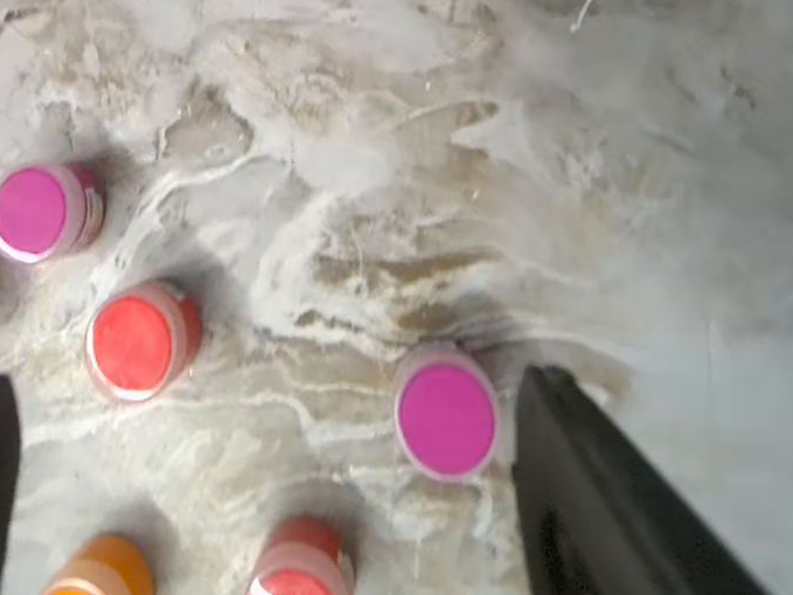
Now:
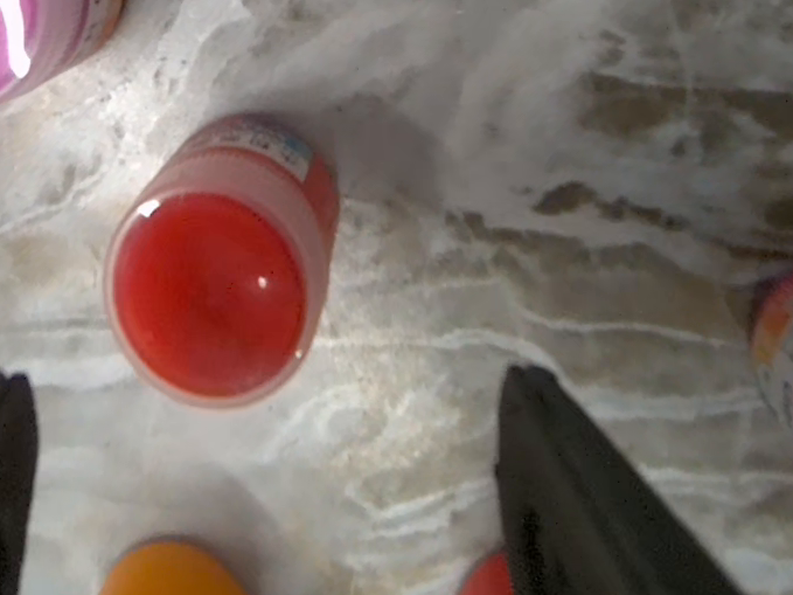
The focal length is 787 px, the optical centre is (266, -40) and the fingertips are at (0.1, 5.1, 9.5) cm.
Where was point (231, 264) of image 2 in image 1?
[148, 356]
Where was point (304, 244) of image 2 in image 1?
[185, 345]
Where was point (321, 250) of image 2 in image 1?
[193, 350]
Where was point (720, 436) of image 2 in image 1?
[386, 446]
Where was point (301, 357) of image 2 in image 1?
[181, 413]
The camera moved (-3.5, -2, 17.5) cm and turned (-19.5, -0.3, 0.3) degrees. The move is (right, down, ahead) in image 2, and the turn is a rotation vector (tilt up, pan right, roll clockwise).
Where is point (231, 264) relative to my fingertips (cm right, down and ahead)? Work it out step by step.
Same point in image 1: (148, 356)
Lens distortion: small, but non-square pixels can throw off triangulation
Depth by eye: about 11.4 cm
Right of the camera: about -0.5 cm
Down from the camera: about 4.1 cm
From the fingertips = (right, down, depth) - fingertips = (-0.5, 4.1, 11.4) - (0.1, 5.1, 9.5) = (-0.6, -1.0, 1.9) cm
Is that point where the fingertips would close? no
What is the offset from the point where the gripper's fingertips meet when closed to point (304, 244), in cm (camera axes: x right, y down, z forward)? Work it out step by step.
Same point in image 1: (185, 345)
Lens distortion: small, but non-square pixels can throw off triangulation
Depth by eye: about 11.6 cm
Right of the camera: about 0.6 cm
Down from the camera: about 3.9 cm
From the fingertips = (right, down, depth) - fingertips = (0.6, 3.9, 11.6) - (0.1, 5.1, 9.5) = (0.5, -1.2, 2.1) cm
Is that point where the fingertips would close? no
